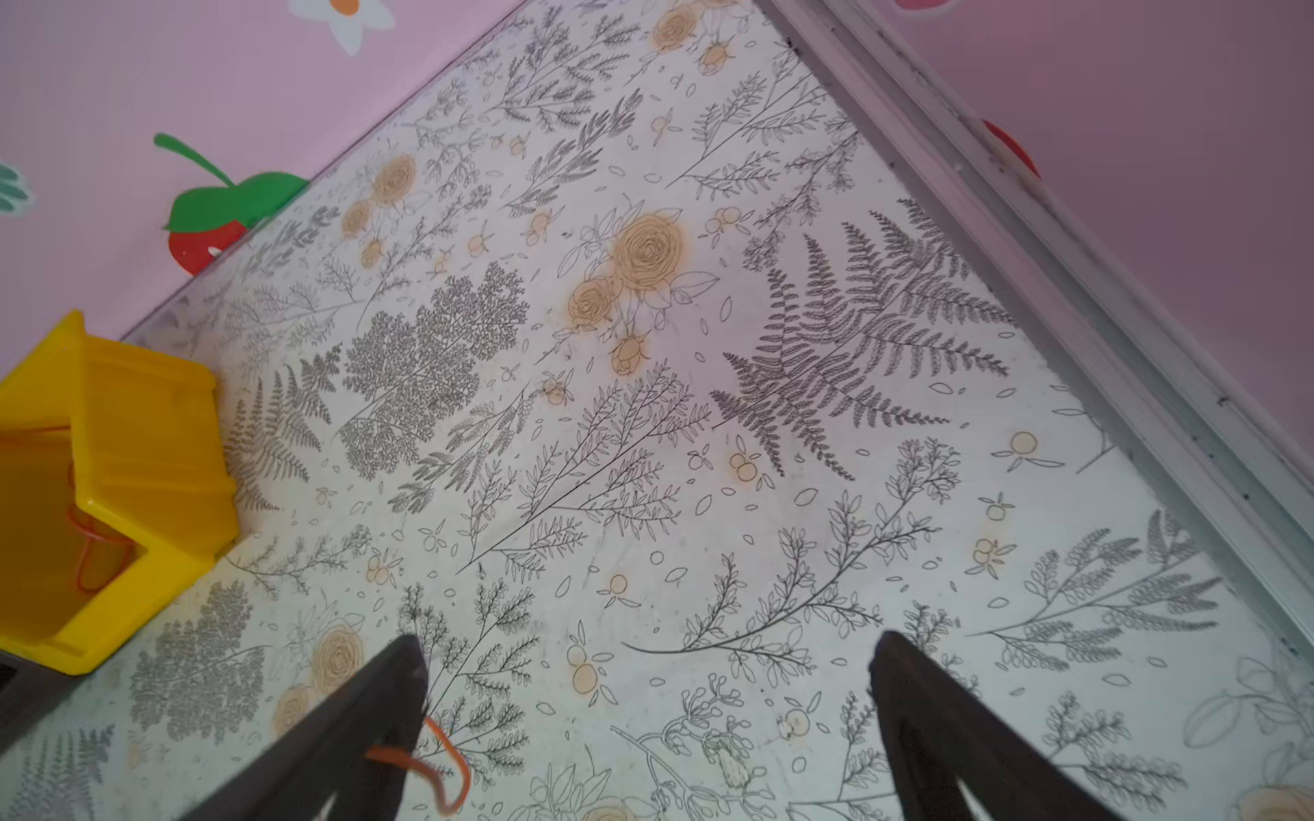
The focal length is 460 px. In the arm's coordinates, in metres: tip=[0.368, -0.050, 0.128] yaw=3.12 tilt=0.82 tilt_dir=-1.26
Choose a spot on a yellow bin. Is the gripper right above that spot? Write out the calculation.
Yellow bin: pixel (130, 397)
Going straight down, the gripper lands at: (735, 602)
Offset right in the image: about -0.371 m
Offset up in the image: about 0.110 m
Image right, in the arm's axes = (cos(yaw), sin(yaw)) = (cos(3.12), sin(3.12)) = (-1.000, 0.022)
Image up, in the arm's axes = (-sin(yaw), cos(yaw)) = (-0.022, -1.000)
Move = offset right * image right + offset up * image up = -0.371 * (-1.000, 0.022) + 0.110 * (-0.022, -1.000) = (0.369, -0.118) m
Goal = tip + move = (0.368, -0.050) + (0.369, -0.118) = (0.737, -0.168) m
Distance to move = sqrt(0.369^2 + (-0.118)^2) = 0.387 m
Lined up (within 0.02 m)? 0.387 >= 0.02, so no
